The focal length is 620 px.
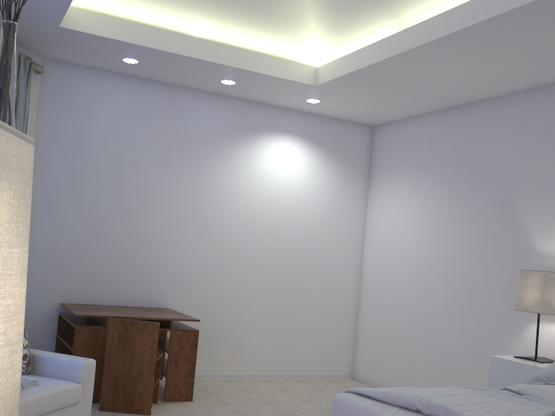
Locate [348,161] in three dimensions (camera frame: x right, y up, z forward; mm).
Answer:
(687, 450, 6156)

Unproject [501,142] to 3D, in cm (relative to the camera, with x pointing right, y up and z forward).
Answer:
(169, 50, 484)

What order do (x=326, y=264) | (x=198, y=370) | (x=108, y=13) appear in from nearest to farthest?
(x=108, y=13), (x=198, y=370), (x=326, y=264)

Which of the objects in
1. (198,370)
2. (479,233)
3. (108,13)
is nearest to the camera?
(108,13)

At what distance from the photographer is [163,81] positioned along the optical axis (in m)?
5.26

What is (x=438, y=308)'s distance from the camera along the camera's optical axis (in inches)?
205

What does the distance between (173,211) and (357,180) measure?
1925mm

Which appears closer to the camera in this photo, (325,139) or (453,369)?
(453,369)

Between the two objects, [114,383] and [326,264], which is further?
[326,264]

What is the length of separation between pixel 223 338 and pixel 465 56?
3051 mm

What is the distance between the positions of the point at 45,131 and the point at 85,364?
222 cm

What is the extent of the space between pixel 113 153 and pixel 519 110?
10.4 ft

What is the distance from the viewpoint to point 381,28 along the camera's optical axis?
442cm

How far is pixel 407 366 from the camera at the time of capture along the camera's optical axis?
5.45m

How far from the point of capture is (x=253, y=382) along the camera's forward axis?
5444mm

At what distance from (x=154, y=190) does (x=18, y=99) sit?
1300 millimetres

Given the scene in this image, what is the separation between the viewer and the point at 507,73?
4354mm

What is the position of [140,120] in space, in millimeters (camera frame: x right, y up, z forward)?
(-1144, 727, 5193)

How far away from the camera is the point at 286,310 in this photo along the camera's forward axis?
5792mm

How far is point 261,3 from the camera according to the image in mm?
4557

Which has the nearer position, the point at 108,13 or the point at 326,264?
the point at 108,13

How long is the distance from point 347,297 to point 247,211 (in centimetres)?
136

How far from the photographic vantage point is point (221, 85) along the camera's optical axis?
5.24 m
